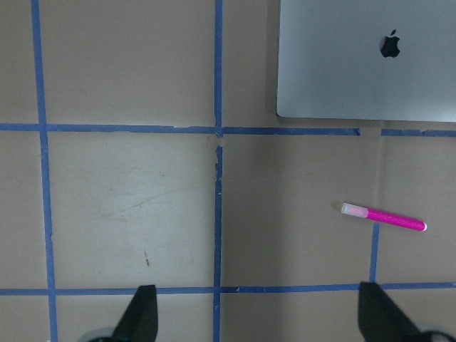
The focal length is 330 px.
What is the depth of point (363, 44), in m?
0.456
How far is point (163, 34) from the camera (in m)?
0.442
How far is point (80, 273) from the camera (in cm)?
49.5
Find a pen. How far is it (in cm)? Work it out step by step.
Location: (382, 217)
Edge pixels: (341, 207), (426, 227)
Size in the image = √((426 - 341)² + (227 - 207)²) = 87 px
Physical size ≈ 13.7 cm
Distance from the camera = focal length · physical size / size in the image = 330 · 13.7 / 87 = 52.0 cm
